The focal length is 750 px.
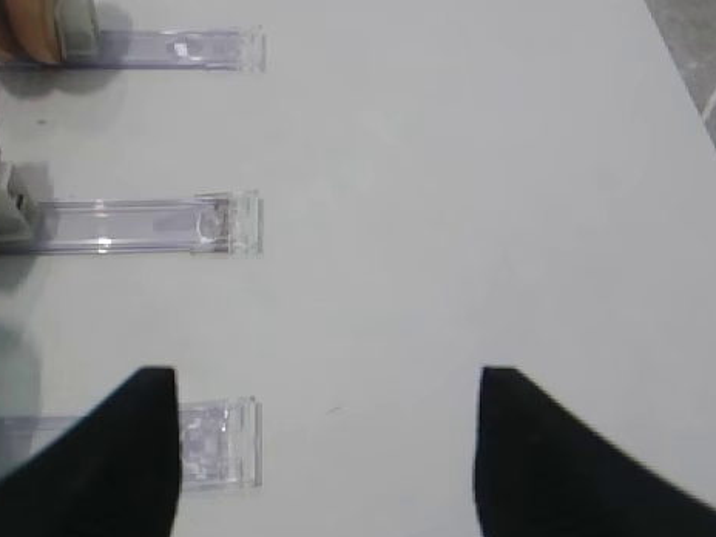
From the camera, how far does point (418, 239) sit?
387 millimetres

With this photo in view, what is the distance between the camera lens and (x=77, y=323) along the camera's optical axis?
33.9 centimetres

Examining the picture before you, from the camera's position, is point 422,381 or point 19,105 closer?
point 422,381

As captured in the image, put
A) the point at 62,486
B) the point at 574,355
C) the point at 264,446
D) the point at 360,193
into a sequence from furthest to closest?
1. the point at 360,193
2. the point at 574,355
3. the point at 264,446
4. the point at 62,486

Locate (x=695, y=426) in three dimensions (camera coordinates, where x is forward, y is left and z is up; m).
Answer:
(0.338, -0.147, -0.069)

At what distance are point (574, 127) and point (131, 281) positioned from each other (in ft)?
0.89

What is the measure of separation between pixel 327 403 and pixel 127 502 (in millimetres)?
235

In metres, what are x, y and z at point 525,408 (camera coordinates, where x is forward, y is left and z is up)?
(0.103, -0.023, -0.019)

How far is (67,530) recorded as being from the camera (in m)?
0.07

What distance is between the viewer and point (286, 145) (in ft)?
1.39

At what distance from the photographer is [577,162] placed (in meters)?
0.43

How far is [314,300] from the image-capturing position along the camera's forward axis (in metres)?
0.36

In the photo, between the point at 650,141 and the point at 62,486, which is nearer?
the point at 62,486

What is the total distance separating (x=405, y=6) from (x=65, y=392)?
339 mm

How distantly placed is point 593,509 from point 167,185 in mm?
347

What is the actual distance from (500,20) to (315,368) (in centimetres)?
29.7

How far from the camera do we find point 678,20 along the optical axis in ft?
6.00

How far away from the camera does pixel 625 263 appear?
39.2 centimetres

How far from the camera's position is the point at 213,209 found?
0.39 metres

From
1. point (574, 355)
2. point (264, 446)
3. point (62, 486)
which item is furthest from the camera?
point (574, 355)

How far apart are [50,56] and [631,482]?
1.328 feet

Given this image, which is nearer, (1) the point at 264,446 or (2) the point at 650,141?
(1) the point at 264,446

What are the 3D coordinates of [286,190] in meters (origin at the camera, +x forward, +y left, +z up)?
(0.401, 0.038, 0.042)
